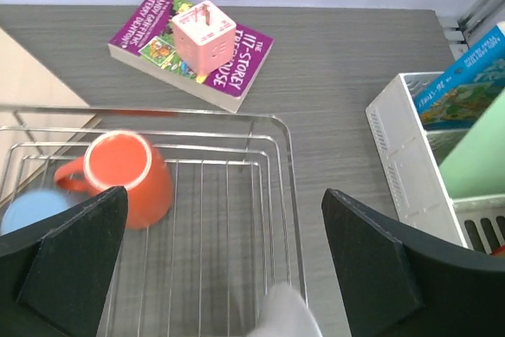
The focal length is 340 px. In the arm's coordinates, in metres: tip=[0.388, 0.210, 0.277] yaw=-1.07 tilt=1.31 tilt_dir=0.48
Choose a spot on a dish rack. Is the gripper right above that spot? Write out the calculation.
Dish rack: pixel (191, 277)
Where the gripper would land: (210, 267)
Gap right in the image ≈ -0.020 m
Gap up in the image ≈ -0.012 m
Image right, in the arm's axes = (cos(yaw), sin(yaw)) = (cos(-1.07), sin(-1.07)) = (0.480, -0.877)
Image up, in the arm's axes = (-sin(yaw), cos(yaw)) = (0.877, 0.480)
Move = gap right × image right + gap up × image up = -0.020 × (0.480, -0.877) + (-0.012) × (0.877, 0.480) = (-0.020, 0.012) m
Target = tip + move = (0.388, 0.210) + (-0.020, 0.012) = (0.368, 0.222) m
Distance to move = √((-0.020)² + 0.012²) = 0.023 m
Lined up (within 0.02 m)? 0.023 ≥ 0.02, so no
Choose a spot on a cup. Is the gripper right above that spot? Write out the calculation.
Cup: pixel (35, 205)
Where the gripper would land: (210, 267)
Gap right in the image ≈ -0.140 m
Gap up in the image ≈ 0.026 m
Image right, in the arm's axes = (cos(yaw), sin(yaw)) = (cos(-1.07), sin(-1.07)) = (0.480, -0.877)
Image up, in the arm's axes = (-sin(yaw), cos(yaw)) = (0.877, 0.480)
Move = gap right × image right + gap up × image up = -0.140 × (0.480, -0.877) + 0.026 × (0.877, 0.480) = (-0.044, 0.135) m
Target = tip + move = (0.388, 0.210) + (-0.044, 0.135) = (0.344, 0.345) m
Distance to move = √((-0.044)² + 0.135²) = 0.142 m
Lined up (within 0.02 m)? 0.142 ≥ 0.02, so no
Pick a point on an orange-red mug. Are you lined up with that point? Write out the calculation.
Orange-red mug: pixel (120, 159)
Where the gripper would land: (210, 267)
Gap right in the image ≈ -0.082 m
Gap up in the image ≈ 0.071 m
Image right, in the arm's axes = (cos(yaw), sin(yaw)) = (cos(-1.07), sin(-1.07)) = (0.480, -0.877)
Image up, in the arm's axes = (-sin(yaw), cos(yaw)) = (0.877, 0.480)
Move = gap right × image right + gap up × image up = -0.082 × (0.480, -0.877) + 0.071 × (0.877, 0.480) = (0.023, 0.106) m
Target = tip + move = (0.388, 0.210) + (0.023, 0.106) = (0.411, 0.316) m
Distance to move = √(0.023² + 0.106²) = 0.108 m
Lined up (within 0.02 m)? 0.108 ≥ 0.02, so no
